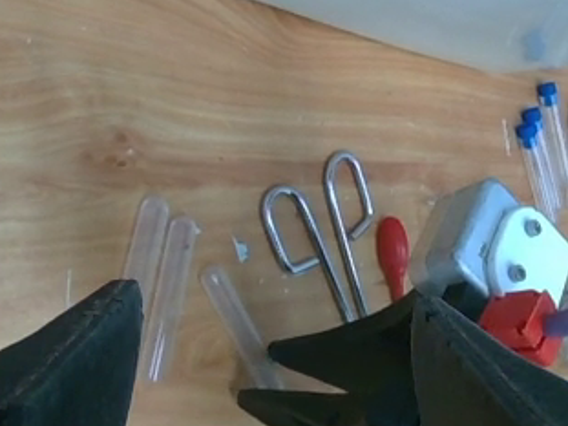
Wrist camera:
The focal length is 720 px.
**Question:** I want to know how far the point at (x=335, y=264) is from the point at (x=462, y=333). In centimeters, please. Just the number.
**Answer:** 29.0

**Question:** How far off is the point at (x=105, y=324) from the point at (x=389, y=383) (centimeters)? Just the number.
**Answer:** 16.4

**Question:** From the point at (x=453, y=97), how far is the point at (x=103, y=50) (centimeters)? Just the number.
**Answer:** 25.6

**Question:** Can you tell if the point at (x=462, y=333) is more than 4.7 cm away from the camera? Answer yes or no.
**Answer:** Yes.

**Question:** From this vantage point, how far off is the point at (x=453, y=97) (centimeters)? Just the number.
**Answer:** 47.9

